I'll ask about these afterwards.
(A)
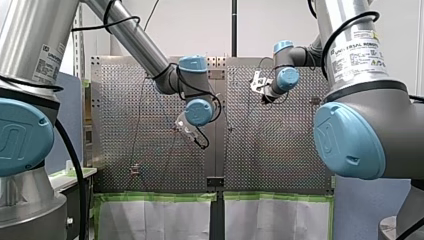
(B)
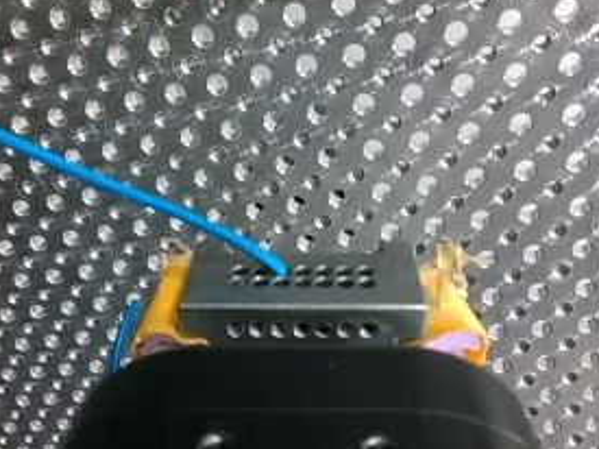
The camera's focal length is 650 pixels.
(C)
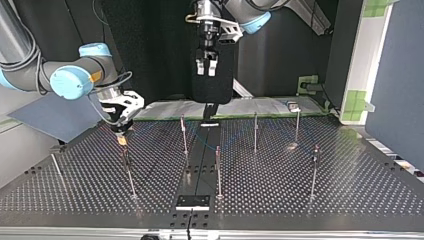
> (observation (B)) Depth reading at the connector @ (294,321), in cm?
11.6cm
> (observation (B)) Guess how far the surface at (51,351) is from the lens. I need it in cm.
38.0cm
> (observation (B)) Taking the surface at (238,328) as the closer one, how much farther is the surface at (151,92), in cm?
17.5cm
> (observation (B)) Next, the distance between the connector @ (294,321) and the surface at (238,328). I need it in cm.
1.0cm
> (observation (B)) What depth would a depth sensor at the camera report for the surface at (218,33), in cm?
27.3cm
